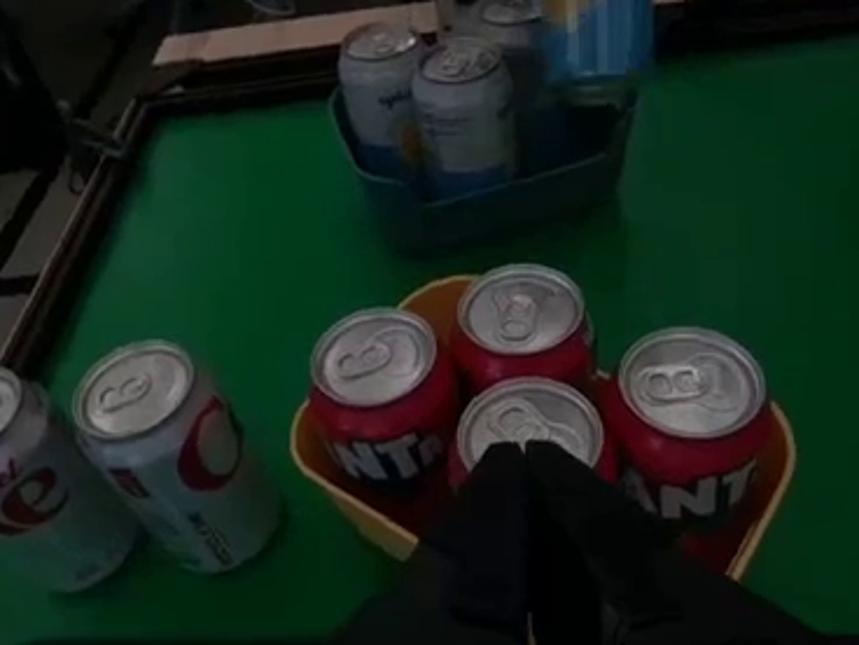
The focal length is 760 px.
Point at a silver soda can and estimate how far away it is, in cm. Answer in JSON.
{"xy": [463, 85], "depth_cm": 47.0}
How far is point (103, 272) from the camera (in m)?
0.596
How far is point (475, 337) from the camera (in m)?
0.325
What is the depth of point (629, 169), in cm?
59.2
